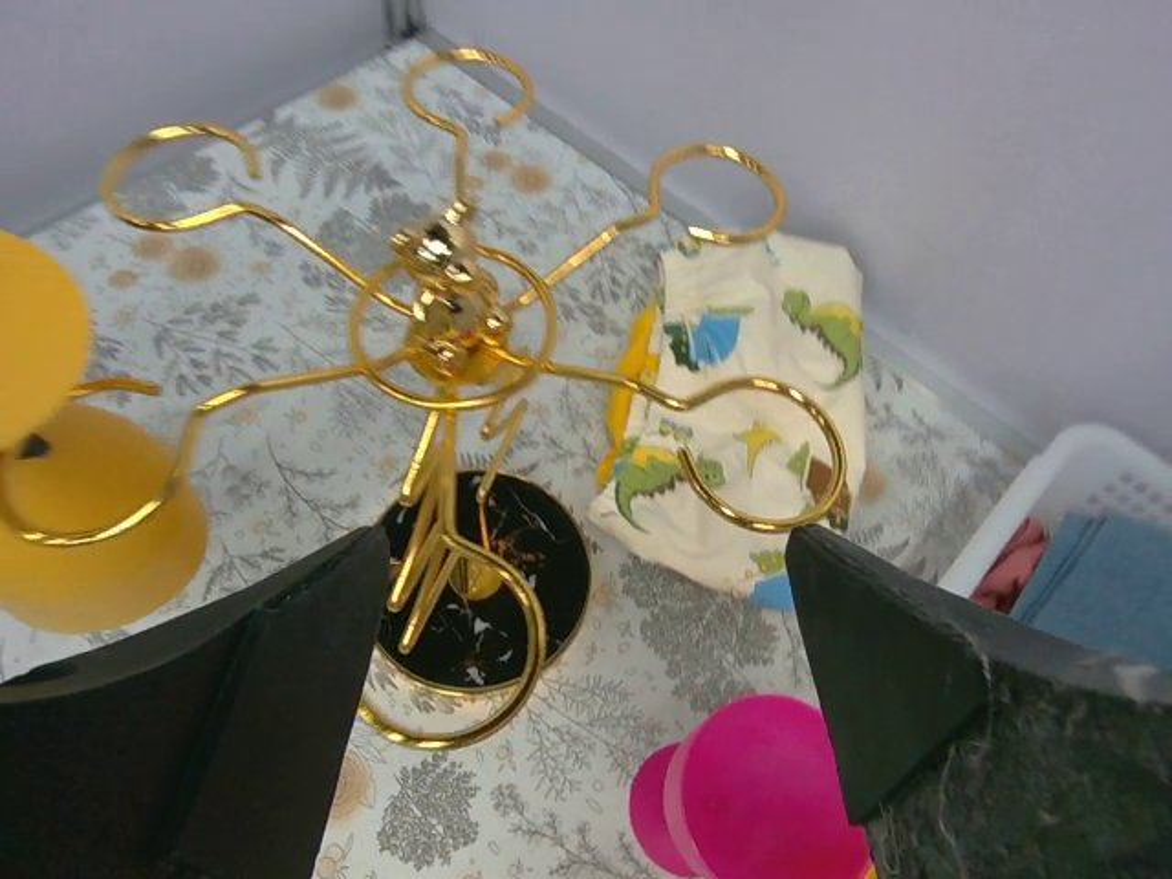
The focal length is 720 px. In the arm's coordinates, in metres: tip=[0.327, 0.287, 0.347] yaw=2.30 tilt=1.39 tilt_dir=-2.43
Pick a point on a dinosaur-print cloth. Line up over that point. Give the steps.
Dinosaur-print cloth: at (766, 306)
Where the gripper would land: (535, 743)
Offset right in the image ≈ 0.162 m
Offset up in the image ≈ 0.309 m
Image right, in the arm's axes = (cos(yaw), sin(yaw)) = (cos(2.30), sin(2.30)) = (-0.666, 0.746)
Image up, in the arm's axes = (-sin(yaw), cos(yaw)) = (-0.746, -0.666)
Move = offset right · image right + offset up · image up = 0.162 · (-0.666, 0.746) + 0.309 · (-0.746, -0.666) = (-0.338, -0.085) m
New position = tip + move = (0.327, 0.287) + (-0.338, -0.085) = (-0.011, 0.202) m
Length of the move = √((-0.338)² + (-0.085)²) = 0.349 m
Lined up already (within 0.02 m)? 0.349 ≥ 0.02, so no
